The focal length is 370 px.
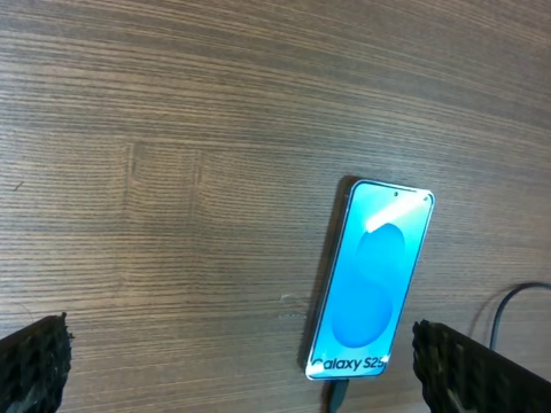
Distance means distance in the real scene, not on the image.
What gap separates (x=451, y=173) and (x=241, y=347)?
7.74 inches

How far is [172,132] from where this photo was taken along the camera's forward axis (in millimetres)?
198

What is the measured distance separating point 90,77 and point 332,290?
0.194 meters

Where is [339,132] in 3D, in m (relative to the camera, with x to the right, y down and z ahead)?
(0.040, -0.047, 0.238)

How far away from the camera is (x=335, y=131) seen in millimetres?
237

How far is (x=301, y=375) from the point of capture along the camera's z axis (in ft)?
0.886

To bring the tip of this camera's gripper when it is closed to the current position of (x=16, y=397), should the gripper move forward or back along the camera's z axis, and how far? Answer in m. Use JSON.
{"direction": "back", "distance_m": 0.021}

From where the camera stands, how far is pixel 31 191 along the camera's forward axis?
17.6 centimetres

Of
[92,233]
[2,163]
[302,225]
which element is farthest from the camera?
[302,225]

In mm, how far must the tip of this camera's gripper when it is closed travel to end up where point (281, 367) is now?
185

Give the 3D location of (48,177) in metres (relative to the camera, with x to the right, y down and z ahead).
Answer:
(-0.113, -0.015, 0.178)

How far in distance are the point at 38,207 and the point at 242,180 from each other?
0.358 ft

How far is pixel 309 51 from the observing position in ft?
0.718

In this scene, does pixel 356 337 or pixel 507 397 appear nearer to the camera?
pixel 507 397

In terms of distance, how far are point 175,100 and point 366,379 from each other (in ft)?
0.823

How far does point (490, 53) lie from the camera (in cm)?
27.4

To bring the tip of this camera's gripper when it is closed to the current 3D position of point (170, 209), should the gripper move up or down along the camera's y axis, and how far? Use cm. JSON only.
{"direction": "up", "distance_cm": 3.3}

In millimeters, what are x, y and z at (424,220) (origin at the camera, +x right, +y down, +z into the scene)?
(105, 10, 271)

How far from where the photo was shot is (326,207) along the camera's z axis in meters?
0.247

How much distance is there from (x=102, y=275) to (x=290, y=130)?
0.448 ft

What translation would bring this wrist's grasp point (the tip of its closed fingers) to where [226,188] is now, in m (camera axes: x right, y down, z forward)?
(-0.021, -0.044, 0.122)

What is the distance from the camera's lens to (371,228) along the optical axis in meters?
0.255

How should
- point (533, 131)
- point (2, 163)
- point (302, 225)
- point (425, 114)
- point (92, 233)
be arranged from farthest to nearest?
point (533, 131) > point (425, 114) > point (302, 225) > point (92, 233) > point (2, 163)

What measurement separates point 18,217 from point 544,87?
374 millimetres

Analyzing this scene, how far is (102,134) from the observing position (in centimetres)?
18.4

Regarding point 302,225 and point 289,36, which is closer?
point 289,36

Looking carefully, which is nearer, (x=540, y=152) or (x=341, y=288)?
(x=341, y=288)
